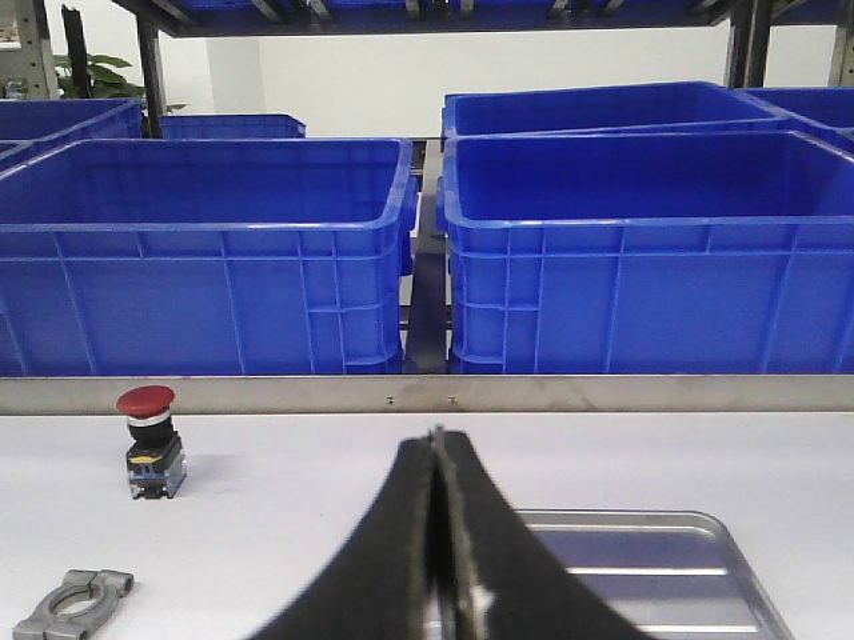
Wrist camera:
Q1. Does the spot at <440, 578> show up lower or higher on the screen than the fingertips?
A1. lower

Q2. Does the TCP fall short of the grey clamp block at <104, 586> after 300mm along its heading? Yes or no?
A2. no

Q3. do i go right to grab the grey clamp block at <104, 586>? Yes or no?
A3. no

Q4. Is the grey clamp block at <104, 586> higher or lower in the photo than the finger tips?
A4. lower

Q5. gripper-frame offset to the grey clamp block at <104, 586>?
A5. left by 188mm, down by 215mm, forward by 202mm

